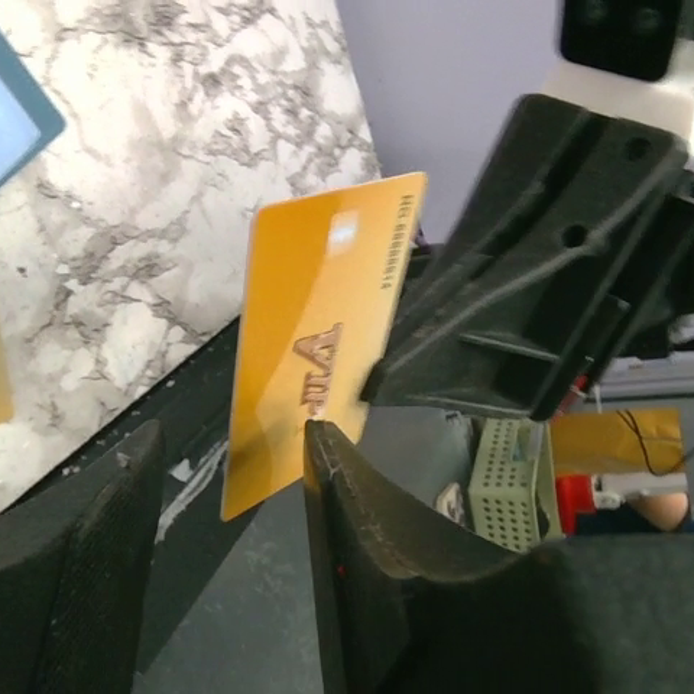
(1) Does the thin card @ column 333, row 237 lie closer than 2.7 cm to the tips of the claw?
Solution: no
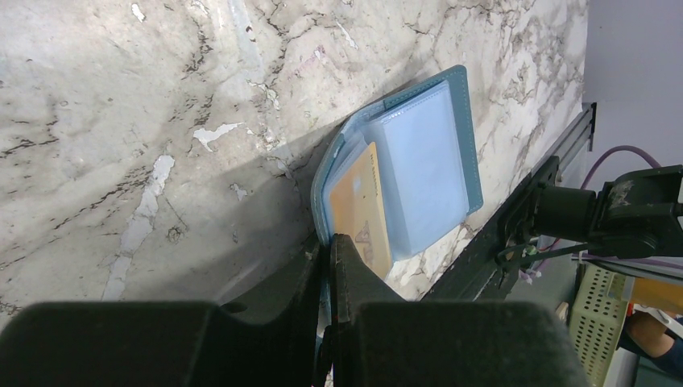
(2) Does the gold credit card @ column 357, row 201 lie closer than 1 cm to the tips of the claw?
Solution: no
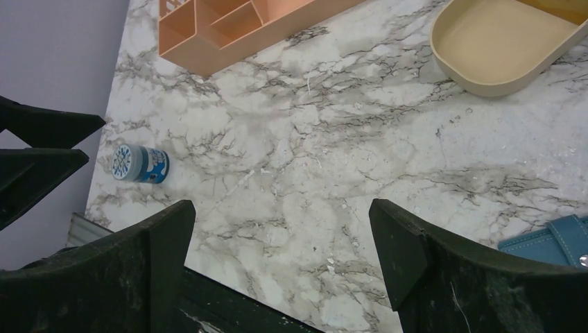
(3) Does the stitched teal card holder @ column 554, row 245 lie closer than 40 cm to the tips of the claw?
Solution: yes
